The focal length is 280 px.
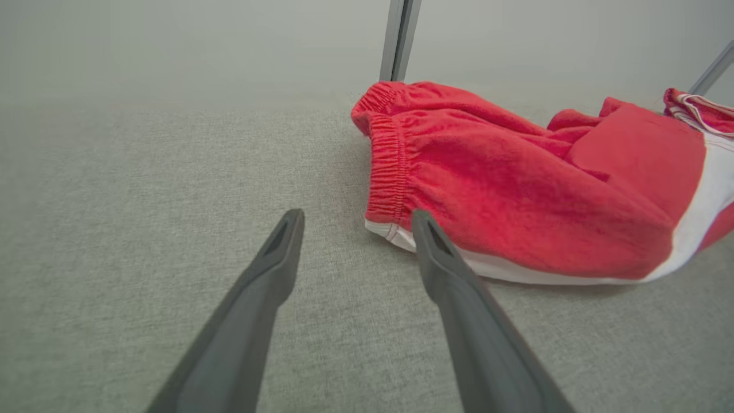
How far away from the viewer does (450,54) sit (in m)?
0.66

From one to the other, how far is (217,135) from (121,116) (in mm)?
114

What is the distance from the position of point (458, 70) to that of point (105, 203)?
71.4 centimetres

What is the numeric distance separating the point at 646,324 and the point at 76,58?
0.86 metres

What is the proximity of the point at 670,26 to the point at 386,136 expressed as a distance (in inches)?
41.35

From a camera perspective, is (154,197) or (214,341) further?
(154,197)

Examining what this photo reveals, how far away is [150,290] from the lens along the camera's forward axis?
14.1 cm

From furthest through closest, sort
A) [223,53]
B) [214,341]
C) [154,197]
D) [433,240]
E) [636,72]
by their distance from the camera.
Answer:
[636,72] → [223,53] → [154,197] → [433,240] → [214,341]

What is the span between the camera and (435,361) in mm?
135

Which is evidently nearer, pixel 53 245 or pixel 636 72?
pixel 53 245

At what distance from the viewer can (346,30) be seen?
572mm

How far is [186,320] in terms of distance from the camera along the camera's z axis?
0.434 ft

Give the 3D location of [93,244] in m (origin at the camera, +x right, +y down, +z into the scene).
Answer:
(-0.159, 0.028, 0.158)

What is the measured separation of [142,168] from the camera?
20.8 cm

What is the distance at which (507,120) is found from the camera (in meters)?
0.19

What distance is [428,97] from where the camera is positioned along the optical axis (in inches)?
7.65

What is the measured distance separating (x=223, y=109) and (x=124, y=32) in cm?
42.2

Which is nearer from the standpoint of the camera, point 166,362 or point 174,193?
point 166,362

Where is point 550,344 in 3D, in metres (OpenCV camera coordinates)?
(0.096, 0.078, 0.145)

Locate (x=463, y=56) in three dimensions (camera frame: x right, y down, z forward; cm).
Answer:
(22.7, -33.1, 66.5)

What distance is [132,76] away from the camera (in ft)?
1.79

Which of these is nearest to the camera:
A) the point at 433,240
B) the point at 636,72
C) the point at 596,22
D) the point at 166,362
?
the point at 433,240
